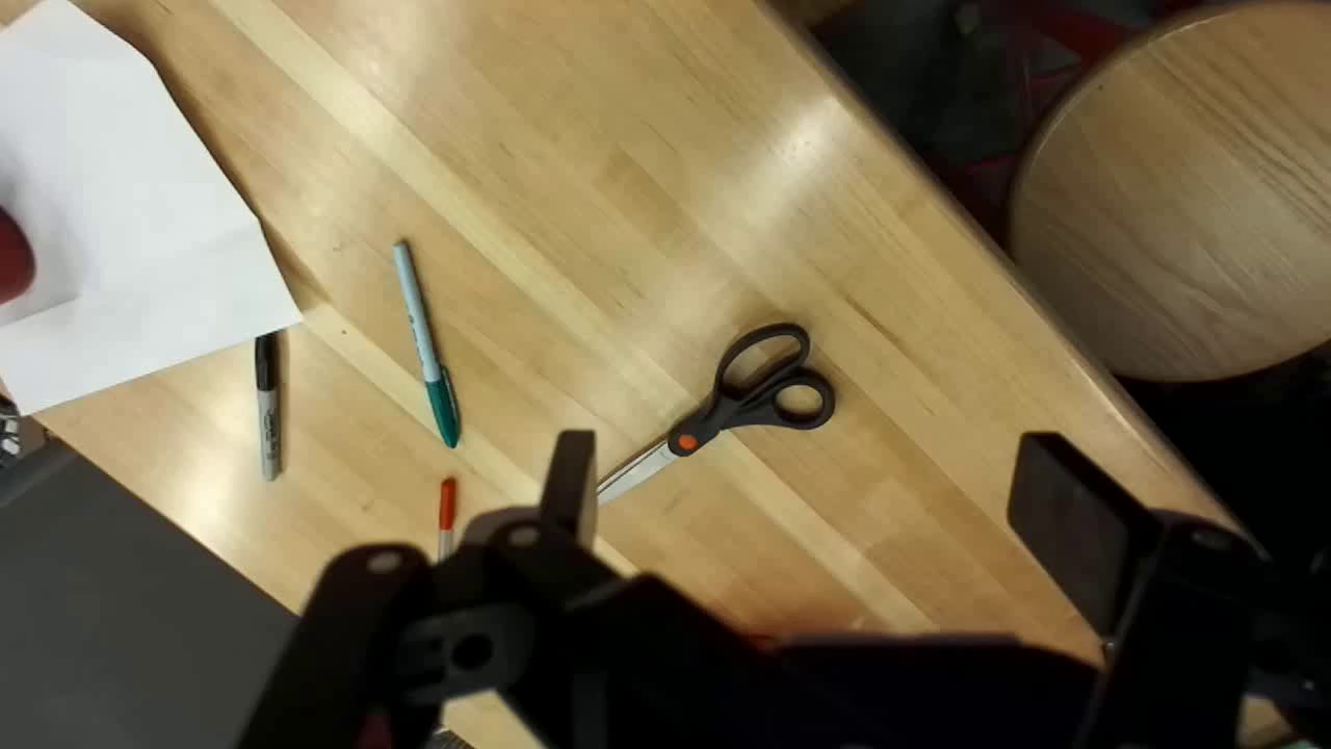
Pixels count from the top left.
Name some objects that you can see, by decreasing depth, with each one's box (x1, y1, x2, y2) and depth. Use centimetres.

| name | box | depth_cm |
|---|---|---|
| round wooden stool | [1010, 2, 1331, 382] | 71.5 |
| black marker | [255, 332, 281, 481] | 49.8 |
| white paper sheet | [0, 0, 299, 413] | 48.6 |
| green marker | [393, 240, 460, 448] | 47.6 |
| black scissors | [598, 322, 835, 505] | 44.2 |

